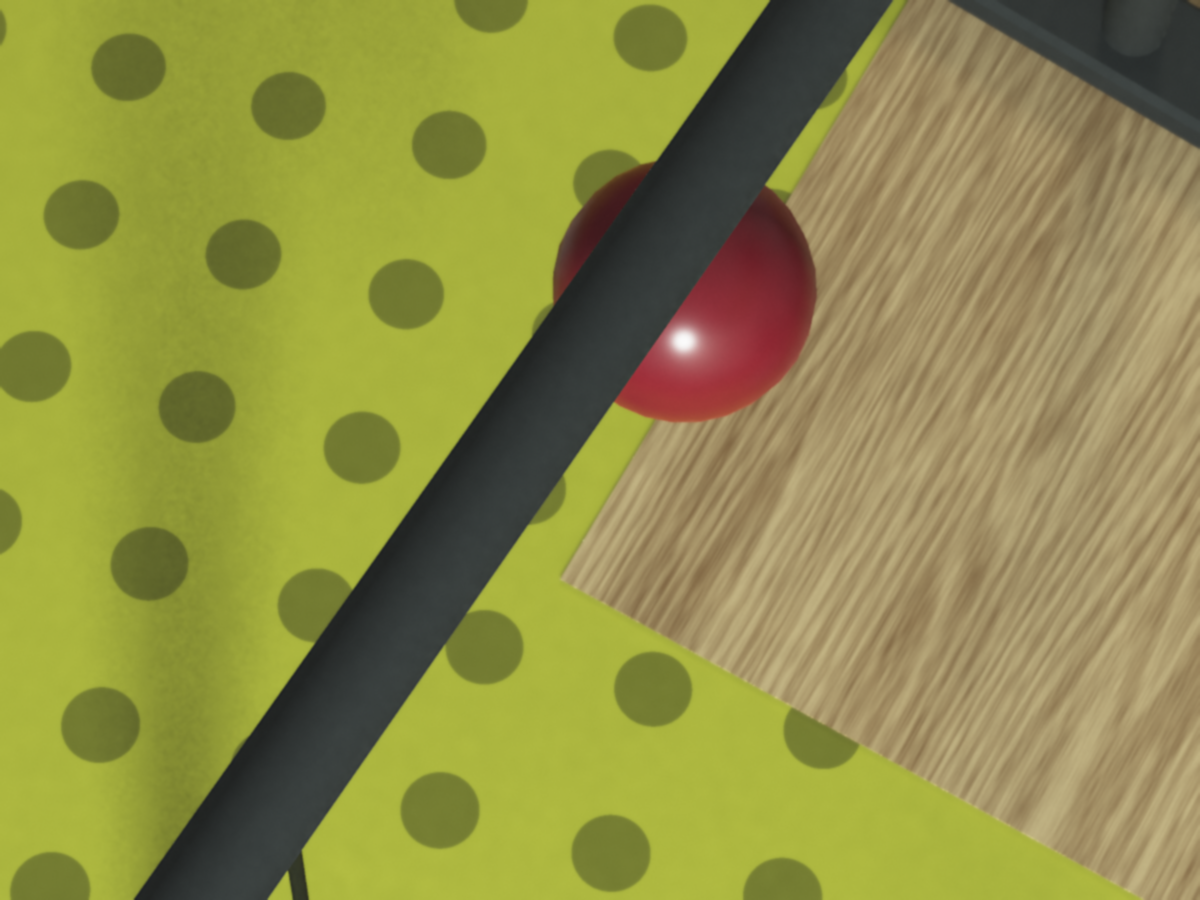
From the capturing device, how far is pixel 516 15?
3.471 ft

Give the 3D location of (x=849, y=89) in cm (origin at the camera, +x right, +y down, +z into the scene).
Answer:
(6.3, -9.1, 105.4)

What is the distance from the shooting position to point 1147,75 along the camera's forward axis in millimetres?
1044

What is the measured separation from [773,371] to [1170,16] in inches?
15.55

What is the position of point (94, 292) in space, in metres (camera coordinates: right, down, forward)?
(-0.125, -0.039, 1.029)

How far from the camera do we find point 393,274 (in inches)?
40.67

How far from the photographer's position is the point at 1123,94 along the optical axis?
3.436 feet

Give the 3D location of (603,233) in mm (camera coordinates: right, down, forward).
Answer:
(1, -34, 659)

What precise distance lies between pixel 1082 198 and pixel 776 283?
40.0cm

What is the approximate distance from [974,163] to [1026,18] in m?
0.039

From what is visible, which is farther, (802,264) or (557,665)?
(557,665)

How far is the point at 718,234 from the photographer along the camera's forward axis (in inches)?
25.01

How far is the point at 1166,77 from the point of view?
3.424 feet

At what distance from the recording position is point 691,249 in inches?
24.89

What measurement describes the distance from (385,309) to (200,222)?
5.2 centimetres

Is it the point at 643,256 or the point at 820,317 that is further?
the point at 820,317

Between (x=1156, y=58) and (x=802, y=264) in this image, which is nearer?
(x=802, y=264)

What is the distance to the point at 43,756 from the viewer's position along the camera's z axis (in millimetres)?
988

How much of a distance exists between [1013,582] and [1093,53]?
0.138 meters

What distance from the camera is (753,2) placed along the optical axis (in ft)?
3.482

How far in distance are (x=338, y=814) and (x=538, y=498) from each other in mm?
377
